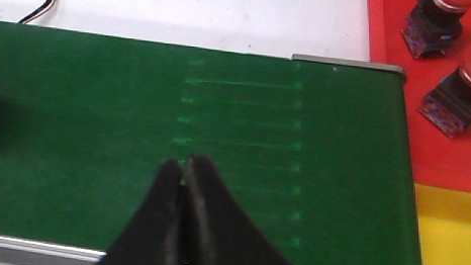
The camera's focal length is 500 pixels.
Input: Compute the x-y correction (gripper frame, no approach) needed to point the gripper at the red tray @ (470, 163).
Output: right by 0.209 m / down by 0.131 m
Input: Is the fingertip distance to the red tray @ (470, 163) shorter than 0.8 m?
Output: yep
